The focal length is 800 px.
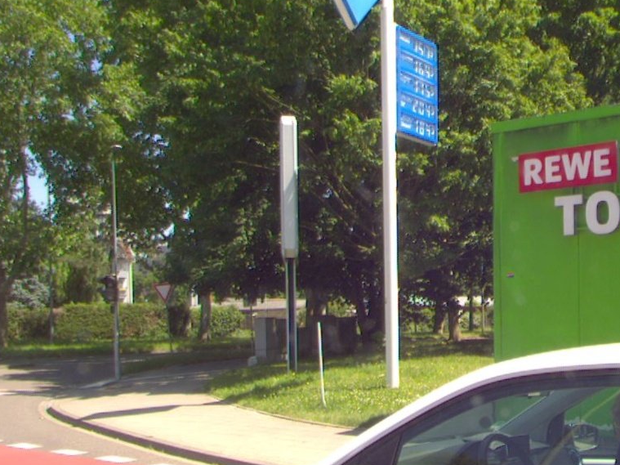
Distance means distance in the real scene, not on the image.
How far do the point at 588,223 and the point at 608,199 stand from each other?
372mm

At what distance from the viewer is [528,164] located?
383 inches

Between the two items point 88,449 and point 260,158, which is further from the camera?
point 260,158

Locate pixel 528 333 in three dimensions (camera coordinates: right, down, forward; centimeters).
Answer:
(274, 120, 970)

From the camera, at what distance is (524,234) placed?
387 inches

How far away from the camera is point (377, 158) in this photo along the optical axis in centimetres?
1763

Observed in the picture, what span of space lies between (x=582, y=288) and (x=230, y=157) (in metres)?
18.2

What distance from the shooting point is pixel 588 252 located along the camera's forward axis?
922cm

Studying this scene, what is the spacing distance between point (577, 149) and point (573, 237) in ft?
3.31

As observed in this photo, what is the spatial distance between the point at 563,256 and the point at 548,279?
0.34m

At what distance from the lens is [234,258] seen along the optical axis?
22.6 meters

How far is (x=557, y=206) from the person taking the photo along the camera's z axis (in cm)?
946

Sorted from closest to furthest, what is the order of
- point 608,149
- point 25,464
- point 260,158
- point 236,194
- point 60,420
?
point 608,149, point 25,464, point 60,420, point 260,158, point 236,194

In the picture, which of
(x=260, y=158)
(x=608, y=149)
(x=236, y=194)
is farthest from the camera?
(x=236, y=194)

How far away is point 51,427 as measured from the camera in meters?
13.4

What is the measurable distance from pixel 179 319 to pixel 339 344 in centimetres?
4070

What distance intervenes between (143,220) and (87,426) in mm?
33184

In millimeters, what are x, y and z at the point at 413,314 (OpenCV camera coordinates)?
(3992, 2957, 30235)

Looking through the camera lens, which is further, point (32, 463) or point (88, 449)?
point (88, 449)

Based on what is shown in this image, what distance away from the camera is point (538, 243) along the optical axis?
9.66 m

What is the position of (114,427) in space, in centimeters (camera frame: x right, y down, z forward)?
(-279, 276, 1213)

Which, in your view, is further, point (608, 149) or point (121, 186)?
point (121, 186)

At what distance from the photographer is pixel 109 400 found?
16.7m
